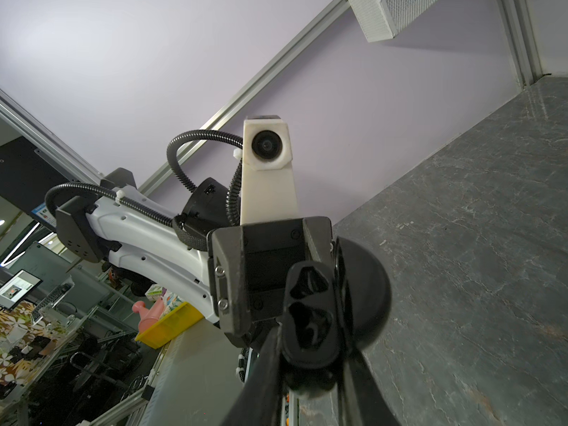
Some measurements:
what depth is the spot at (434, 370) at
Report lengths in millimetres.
About 280 millimeters
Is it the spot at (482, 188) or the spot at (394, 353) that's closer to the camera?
The spot at (394, 353)
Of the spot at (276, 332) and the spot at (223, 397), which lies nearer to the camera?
The spot at (276, 332)
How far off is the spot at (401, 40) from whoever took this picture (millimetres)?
About 502 millimeters
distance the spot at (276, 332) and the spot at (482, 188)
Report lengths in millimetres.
About 478 millimeters
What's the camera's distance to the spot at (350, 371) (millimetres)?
About 69 millimeters
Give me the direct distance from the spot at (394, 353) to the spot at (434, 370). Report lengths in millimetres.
About 55 millimeters
